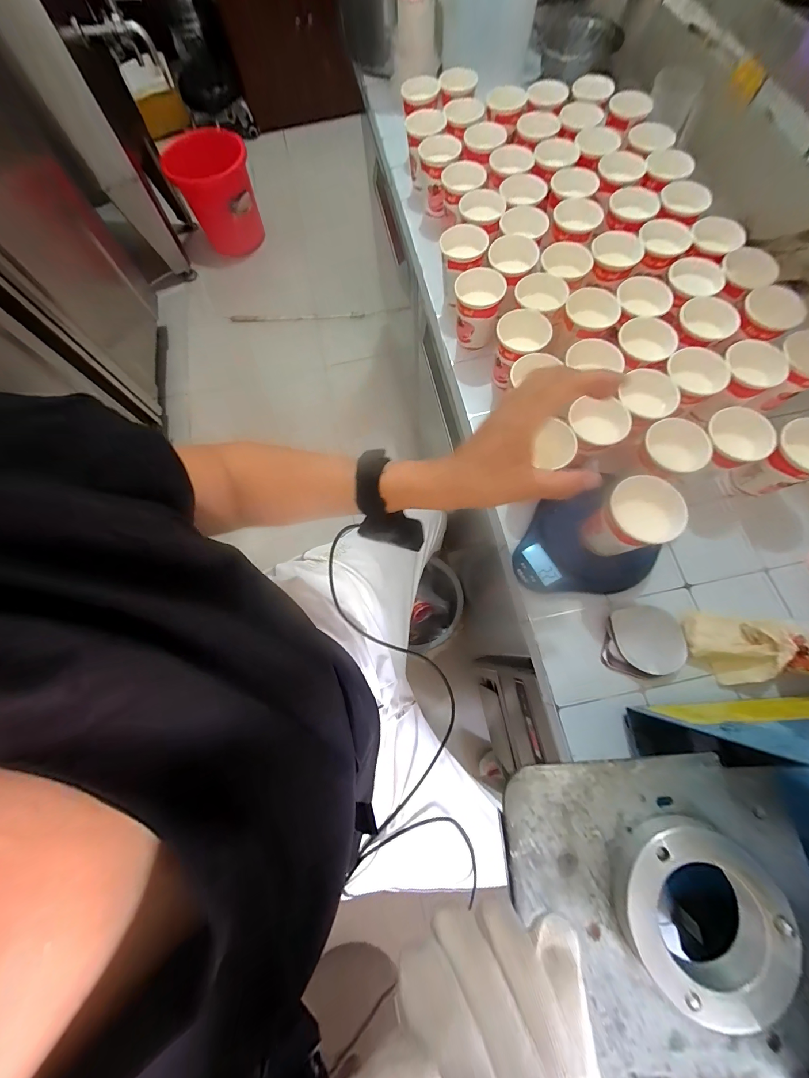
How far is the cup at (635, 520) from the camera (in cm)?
36.7
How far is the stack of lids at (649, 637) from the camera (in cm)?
40.0
